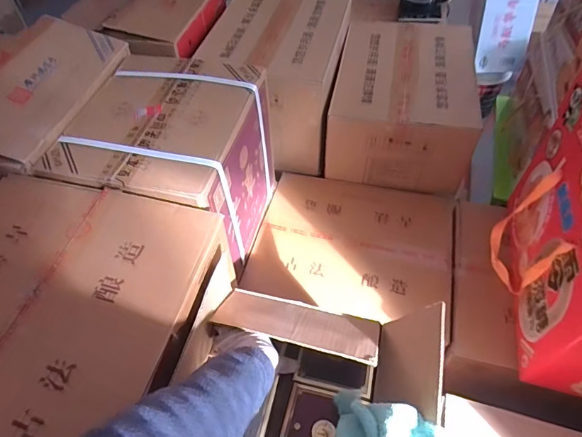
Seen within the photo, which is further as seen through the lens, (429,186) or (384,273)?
(429,186)

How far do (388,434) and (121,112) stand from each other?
65.6cm

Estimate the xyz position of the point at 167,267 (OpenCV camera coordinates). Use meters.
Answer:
(-0.159, 0.063, 0.521)

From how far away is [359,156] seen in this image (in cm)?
98.7

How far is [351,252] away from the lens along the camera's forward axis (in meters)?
0.90

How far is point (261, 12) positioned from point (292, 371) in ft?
3.01

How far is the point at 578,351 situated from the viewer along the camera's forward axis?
2.000ft

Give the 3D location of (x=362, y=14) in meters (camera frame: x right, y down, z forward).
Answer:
(0.354, -1.018, 2.092)

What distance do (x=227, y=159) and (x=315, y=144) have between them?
1.263 ft

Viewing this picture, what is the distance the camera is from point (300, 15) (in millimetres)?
1070

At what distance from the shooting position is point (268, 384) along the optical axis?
1.494ft

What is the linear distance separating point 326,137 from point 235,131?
1.086 ft

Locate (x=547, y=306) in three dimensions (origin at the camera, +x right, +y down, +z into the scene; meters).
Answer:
(0.403, 0.139, 0.680)

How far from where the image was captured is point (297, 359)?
22.92 inches

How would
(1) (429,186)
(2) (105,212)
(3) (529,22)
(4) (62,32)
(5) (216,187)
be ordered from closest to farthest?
1. (2) (105,212)
2. (5) (216,187)
3. (4) (62,32)
4. (1) (429,186)
5. (3) (529,22)

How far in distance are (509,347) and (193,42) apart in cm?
94.8

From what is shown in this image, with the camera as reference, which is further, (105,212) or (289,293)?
(289,293)

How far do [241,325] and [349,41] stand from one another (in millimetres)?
864

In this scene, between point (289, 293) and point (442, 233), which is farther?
point (442, 233)

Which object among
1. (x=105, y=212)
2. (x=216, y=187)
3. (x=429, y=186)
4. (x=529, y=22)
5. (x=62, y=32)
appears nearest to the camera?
(x=105, y=212)

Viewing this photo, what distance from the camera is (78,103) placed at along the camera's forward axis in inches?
28.55

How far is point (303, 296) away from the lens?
0.83 metres

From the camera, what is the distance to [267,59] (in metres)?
0.93
